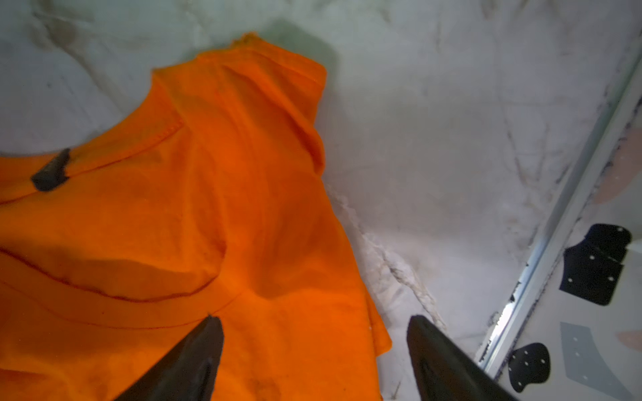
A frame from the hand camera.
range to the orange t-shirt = 11.1 cm
